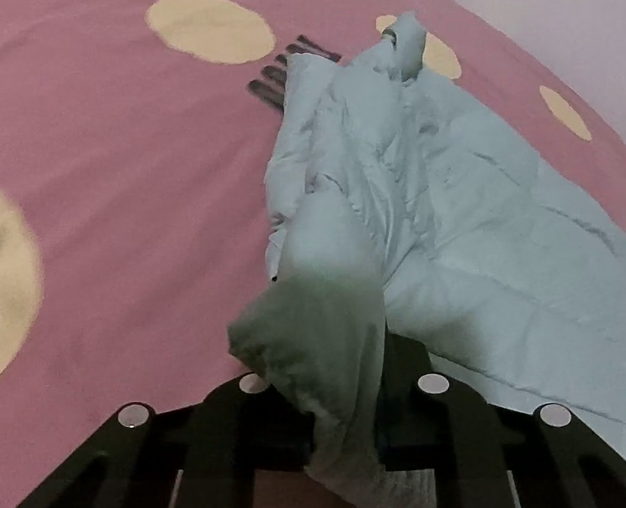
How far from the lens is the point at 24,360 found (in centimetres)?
11.6

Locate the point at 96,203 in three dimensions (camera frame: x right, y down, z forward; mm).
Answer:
(-100, -21, 161)

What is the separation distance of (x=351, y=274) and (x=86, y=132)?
0.543ft

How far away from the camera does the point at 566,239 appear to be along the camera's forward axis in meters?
0.221

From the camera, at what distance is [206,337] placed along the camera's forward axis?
15.4 cm

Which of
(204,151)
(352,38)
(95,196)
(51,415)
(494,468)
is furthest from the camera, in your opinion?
(352,38)

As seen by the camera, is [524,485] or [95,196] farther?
[95,196]

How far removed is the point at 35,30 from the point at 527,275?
0.351 meters

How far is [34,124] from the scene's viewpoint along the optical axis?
16.3 centimetres

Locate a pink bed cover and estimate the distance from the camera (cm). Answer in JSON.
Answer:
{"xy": [59, 119], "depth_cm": 17.1}

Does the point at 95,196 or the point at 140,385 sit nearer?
the point at 140,385

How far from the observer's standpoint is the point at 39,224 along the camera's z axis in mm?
144

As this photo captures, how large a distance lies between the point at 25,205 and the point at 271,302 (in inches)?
5.46

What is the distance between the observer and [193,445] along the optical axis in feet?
0.207

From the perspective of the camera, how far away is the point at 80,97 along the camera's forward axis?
0.183 metres

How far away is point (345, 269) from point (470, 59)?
42.8cm

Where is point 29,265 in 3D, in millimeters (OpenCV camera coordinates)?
(-118, 8, 134)

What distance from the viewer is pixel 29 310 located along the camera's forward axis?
126 mm

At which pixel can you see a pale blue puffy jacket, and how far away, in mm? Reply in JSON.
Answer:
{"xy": [506, 232], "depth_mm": 201}
